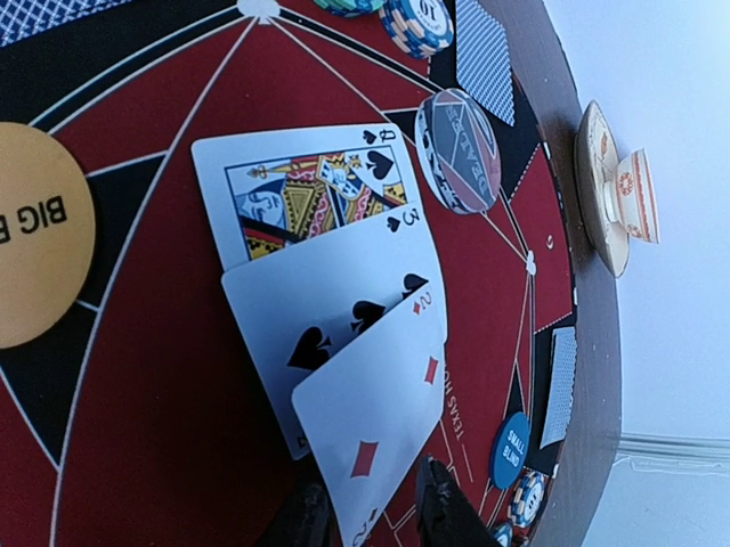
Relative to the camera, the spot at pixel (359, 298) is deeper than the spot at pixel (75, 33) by 5.9 cm.
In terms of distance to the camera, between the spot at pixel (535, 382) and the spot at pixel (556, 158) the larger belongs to the spot at pixel (556, 158).
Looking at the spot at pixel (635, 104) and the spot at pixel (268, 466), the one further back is the spot at pixel (635, 104).
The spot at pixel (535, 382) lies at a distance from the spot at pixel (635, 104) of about 38.2 cm.
